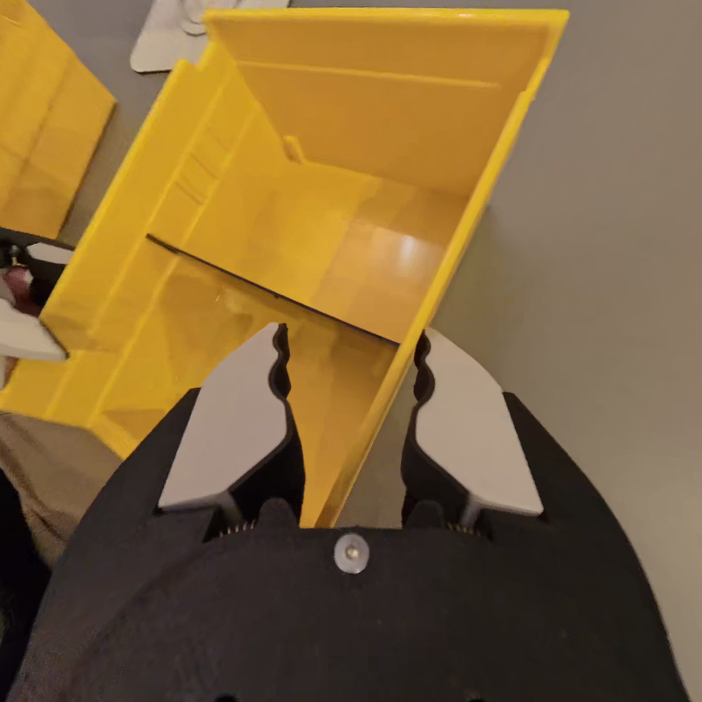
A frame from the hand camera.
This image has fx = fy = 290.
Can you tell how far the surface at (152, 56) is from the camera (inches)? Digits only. 14.7
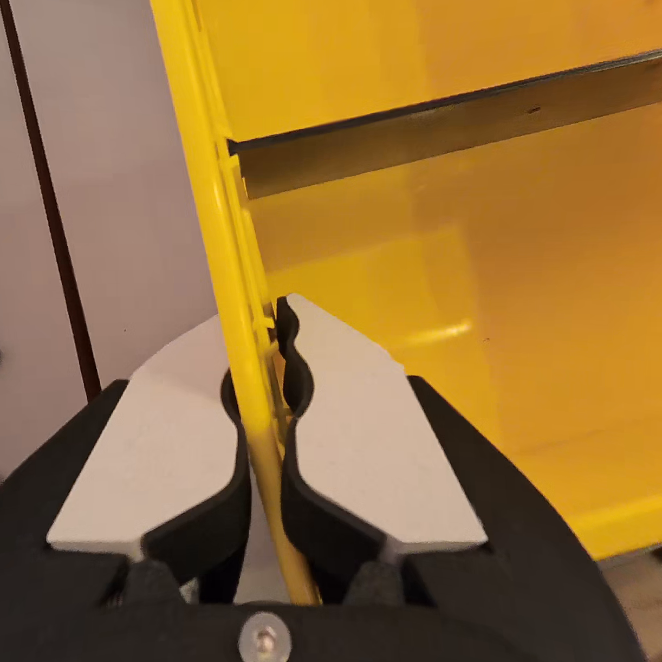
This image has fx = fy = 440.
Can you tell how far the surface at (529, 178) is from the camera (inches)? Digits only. 7.7
